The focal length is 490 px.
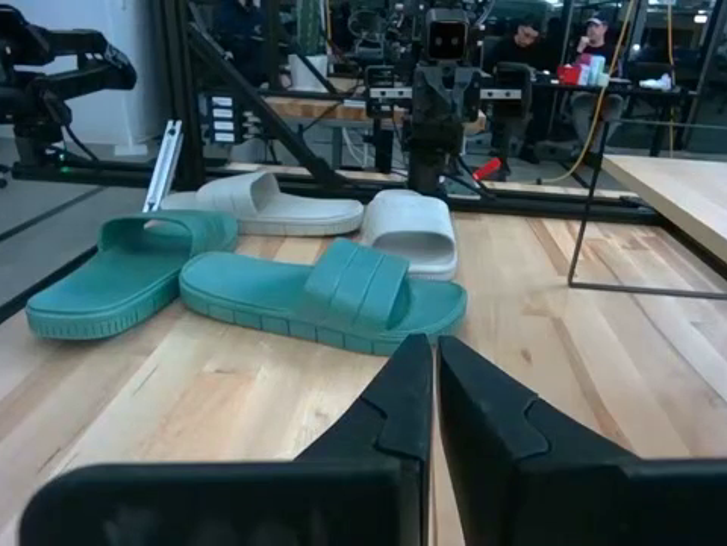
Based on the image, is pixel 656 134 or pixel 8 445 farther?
pixel 656 134

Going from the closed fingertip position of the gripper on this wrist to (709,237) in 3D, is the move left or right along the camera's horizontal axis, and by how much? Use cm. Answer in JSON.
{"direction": "right", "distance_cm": 18.7}

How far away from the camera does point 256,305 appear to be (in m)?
0.432

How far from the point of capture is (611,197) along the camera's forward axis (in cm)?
78.0

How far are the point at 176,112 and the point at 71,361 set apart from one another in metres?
0.440

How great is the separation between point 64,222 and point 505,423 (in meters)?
0.769

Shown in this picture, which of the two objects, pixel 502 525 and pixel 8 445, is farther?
pixel 8 445

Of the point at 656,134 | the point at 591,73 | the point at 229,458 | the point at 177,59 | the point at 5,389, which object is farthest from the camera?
the point at 656,134

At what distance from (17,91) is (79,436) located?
25.25 inches

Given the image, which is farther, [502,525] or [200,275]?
[200,275]

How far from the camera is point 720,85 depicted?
4060 mm

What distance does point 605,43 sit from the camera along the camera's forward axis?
3921mm

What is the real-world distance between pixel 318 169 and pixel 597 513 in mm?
728

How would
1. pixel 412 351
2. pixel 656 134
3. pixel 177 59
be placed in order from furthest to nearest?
pixel 656 134 → pixel 177 59 → pixel 412 351

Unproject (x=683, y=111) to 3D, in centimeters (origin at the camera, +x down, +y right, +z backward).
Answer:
(-143.8, 285.4, -416.6)

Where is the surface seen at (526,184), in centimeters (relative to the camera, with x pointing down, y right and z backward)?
(-16.1, 29.5, -87.5)

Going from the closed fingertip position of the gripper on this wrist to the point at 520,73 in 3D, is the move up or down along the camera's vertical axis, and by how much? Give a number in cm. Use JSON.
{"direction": "up", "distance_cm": 25.5}

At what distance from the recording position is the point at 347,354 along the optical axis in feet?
1.346

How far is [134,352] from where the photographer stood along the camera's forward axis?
1.331ft

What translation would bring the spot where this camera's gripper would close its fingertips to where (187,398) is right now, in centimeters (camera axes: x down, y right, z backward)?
(7.1, -14.3, -25.2)

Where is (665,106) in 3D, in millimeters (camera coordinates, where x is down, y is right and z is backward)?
(-1446, 2633, -4087)

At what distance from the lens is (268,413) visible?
0.348 meters

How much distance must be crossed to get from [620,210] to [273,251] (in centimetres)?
52.4

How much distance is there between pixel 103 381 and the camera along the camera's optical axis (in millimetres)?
376

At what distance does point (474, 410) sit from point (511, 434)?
1.2 cm

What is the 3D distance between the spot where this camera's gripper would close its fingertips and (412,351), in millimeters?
16

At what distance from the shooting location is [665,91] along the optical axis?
3.902 metres
